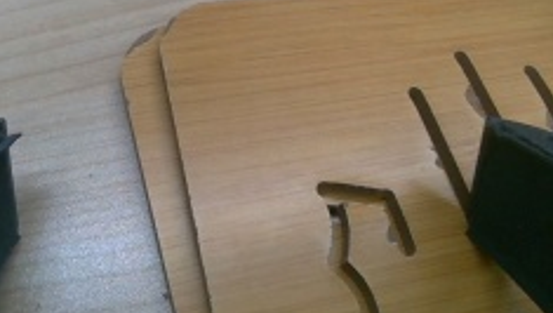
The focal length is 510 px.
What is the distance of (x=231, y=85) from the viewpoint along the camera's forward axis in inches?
4.27

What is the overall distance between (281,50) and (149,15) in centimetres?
3.4

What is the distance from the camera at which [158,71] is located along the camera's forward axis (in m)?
0.108

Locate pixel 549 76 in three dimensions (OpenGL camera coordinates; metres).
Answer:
(0.062, 0.019, -0.129)

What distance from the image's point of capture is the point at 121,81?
107 mm

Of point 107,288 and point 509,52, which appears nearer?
point 107,288

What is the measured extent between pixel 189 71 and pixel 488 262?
0.069 m

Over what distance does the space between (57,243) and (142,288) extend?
1.9cm

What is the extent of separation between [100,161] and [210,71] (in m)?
0.030

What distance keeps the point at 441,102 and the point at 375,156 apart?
2.2cm

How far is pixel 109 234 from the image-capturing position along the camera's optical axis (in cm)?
9.9

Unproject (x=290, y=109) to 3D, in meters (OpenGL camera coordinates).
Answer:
(0.003, 0.010, -0.109)

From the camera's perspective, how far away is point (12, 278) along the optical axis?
9.2 centimetres

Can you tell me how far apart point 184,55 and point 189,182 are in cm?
2.9

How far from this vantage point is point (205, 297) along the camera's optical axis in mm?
94

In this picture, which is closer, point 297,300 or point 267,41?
point 297,300

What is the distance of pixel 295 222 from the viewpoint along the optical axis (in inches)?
3.95

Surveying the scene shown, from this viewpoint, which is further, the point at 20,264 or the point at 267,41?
the point at 267,41

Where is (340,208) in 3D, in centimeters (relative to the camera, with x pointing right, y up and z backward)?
(1.2, -1.0, -10.4)

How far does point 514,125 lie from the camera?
0.087 metres

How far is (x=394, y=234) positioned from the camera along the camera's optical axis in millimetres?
104
